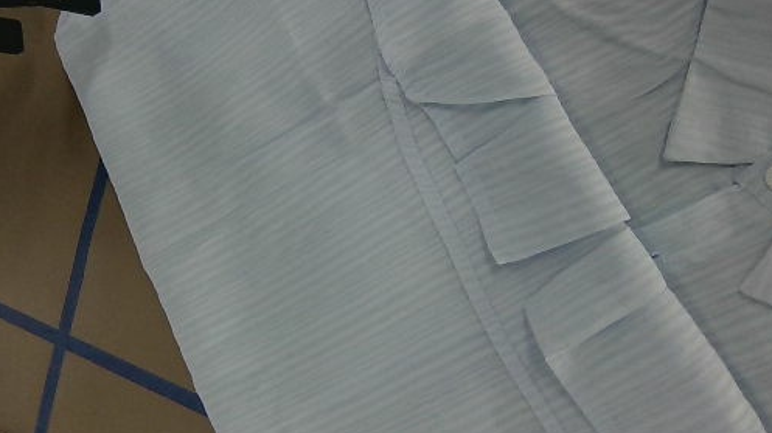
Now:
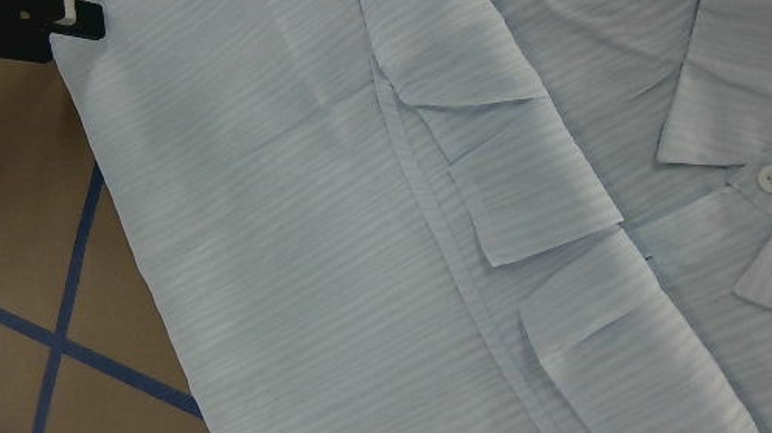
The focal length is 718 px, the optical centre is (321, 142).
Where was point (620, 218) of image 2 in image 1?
[626, 216]
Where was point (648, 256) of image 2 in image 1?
[654, 255]
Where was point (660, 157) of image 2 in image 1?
[667, 155]
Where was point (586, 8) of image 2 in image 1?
[593, 6]
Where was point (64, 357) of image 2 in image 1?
[68, 354]
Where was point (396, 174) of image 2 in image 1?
[402, 172]
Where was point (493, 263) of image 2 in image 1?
[498, 261]
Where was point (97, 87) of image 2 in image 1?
[101, 84]
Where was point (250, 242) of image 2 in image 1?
[255, 240]
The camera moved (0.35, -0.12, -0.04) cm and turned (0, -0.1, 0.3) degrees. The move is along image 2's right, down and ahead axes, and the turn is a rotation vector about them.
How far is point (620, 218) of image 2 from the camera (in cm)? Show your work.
Same point in image 1: (626, 216)
Lens distortion: small
Without the rotation = (626, 216) rotated by (0, 0.1, -0.3) degrees = (628, 214)
Shift in x = 628 - 620 = 8 px, too small to triangulate
Estimated depth ≈ 33.2 cm
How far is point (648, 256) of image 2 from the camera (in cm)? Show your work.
Same point in image 1: (654, 255)
Lens distortion: small
Without the rotation = (654, 255) rotated by (0, 0.1, -0.3) degrees = (656, 253)
Shift in x = 656 - 648 = 8 px, too small to triangulate
Estimated depth ≈ 32.8 cm
